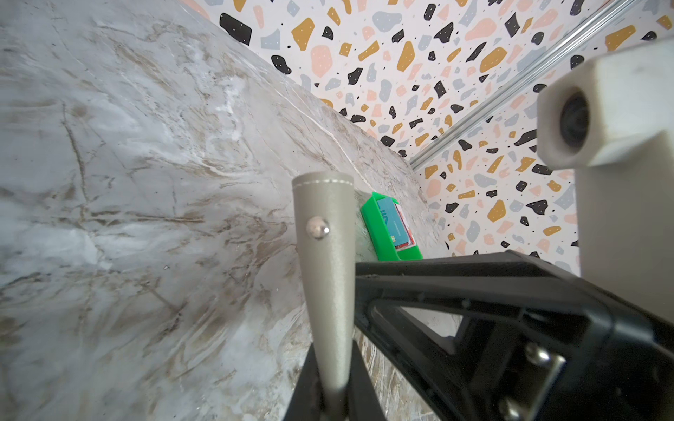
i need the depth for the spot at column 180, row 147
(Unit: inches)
Roughly 10.0 inches

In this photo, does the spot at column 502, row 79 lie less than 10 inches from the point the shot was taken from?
No

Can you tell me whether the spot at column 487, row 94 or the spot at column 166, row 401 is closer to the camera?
The spot at column 166, row 401

